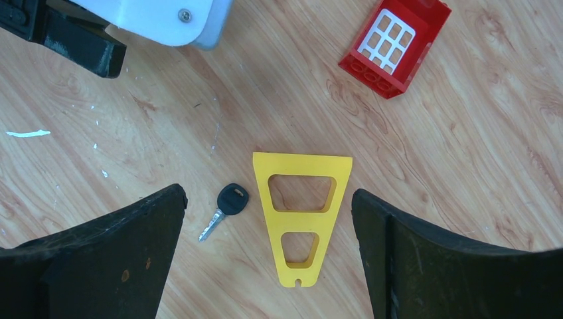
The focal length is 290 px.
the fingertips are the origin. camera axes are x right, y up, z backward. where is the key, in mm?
(-37, -18, -119)
